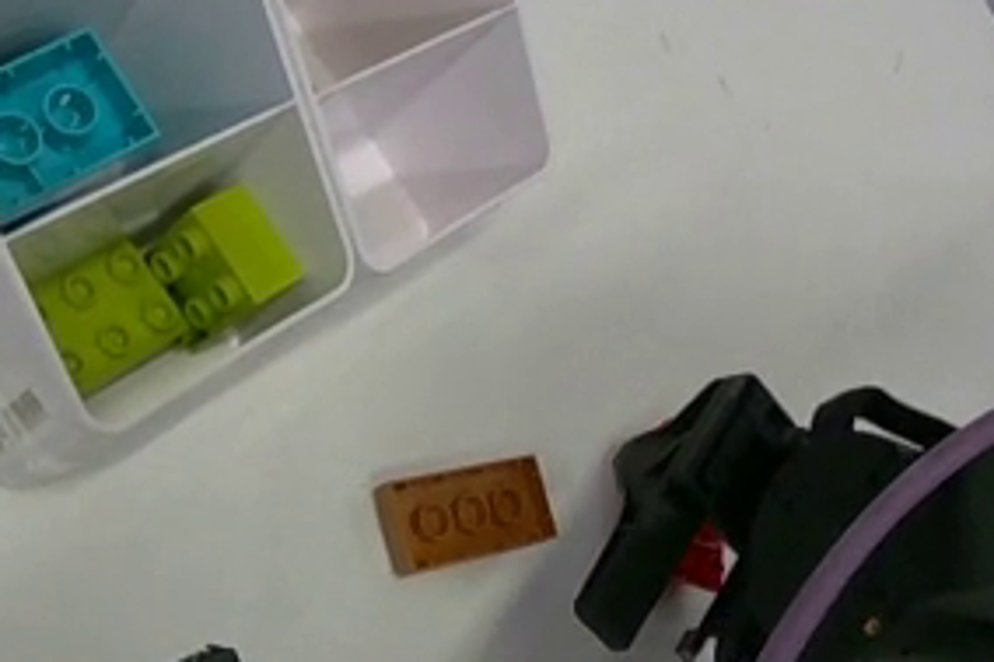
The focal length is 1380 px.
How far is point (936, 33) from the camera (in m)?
0.767
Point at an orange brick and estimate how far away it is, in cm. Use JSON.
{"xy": [453, 516], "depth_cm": 46.6}
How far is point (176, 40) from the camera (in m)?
0.374
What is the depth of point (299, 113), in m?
0.363
